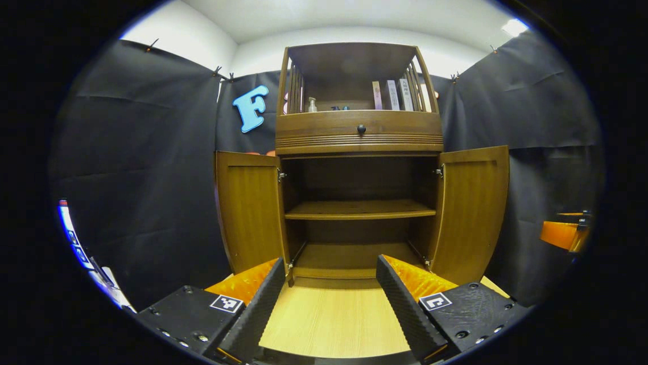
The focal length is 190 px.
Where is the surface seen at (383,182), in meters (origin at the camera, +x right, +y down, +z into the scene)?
(0.287, 0.001, 0.849)

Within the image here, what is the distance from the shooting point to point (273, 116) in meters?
1.002

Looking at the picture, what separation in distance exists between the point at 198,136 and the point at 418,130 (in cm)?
108.1

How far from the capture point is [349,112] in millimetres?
511

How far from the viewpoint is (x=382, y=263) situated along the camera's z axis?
0.129 metres

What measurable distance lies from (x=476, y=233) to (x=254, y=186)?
0.563 meters

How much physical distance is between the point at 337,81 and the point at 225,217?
885 mm

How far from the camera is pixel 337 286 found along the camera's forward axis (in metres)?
0.622

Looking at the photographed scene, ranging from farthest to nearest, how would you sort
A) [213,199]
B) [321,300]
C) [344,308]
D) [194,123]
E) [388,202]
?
[213,199] → [194,123] → [388,202] → [321,300] → [344,308]

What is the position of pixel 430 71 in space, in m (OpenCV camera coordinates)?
(0.746, -0.903, 0.899)

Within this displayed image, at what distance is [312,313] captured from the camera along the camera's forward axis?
0.458 meters

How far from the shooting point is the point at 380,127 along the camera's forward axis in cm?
49.9

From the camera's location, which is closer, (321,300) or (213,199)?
(321,300)

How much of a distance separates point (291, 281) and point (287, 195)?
0.404m

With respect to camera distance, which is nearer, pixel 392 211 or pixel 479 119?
pixel 392 211

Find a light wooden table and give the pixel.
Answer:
(336, 326)

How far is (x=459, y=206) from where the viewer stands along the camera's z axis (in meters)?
0.383

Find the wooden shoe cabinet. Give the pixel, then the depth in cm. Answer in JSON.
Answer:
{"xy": [360, 138], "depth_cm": 51.1}

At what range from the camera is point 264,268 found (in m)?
0.122
